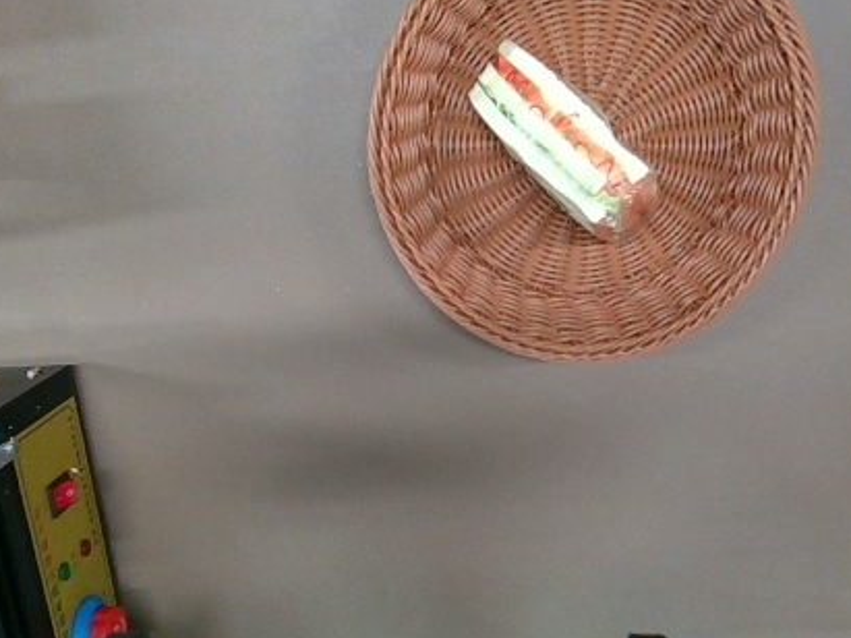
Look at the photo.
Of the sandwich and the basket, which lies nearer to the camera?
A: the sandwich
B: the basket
A
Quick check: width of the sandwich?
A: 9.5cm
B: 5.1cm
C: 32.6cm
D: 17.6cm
B
